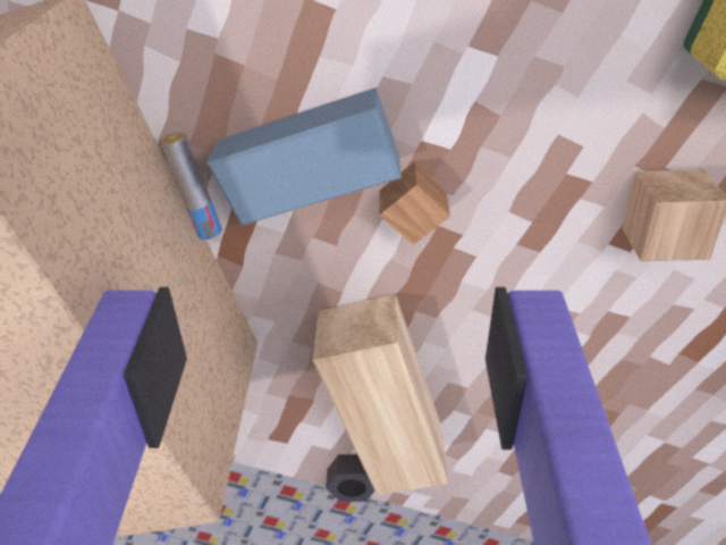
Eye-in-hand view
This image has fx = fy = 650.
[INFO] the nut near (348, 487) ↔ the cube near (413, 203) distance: 19.8 centimetres.
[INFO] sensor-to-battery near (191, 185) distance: 25.5 centimetres.
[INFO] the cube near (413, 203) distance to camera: 24.7 centimetres.
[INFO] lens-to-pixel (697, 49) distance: 21.8 centimetres.
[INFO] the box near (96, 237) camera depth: 20.0 centimetres.
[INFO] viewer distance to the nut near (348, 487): 37.4 centimetres.
